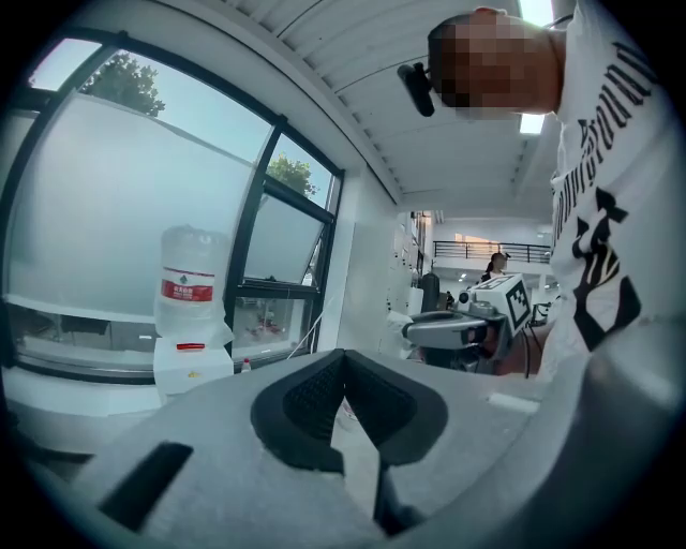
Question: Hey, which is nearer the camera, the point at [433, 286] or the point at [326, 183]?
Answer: The point at [326, 183]

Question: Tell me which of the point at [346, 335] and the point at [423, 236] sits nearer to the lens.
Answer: The point at [346, 335]

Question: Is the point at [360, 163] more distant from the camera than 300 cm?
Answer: No

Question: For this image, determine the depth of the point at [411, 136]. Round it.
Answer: About 139 cm

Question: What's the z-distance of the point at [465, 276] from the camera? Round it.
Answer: About 571 cm

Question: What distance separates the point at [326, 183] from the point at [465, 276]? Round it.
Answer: About 664 cm

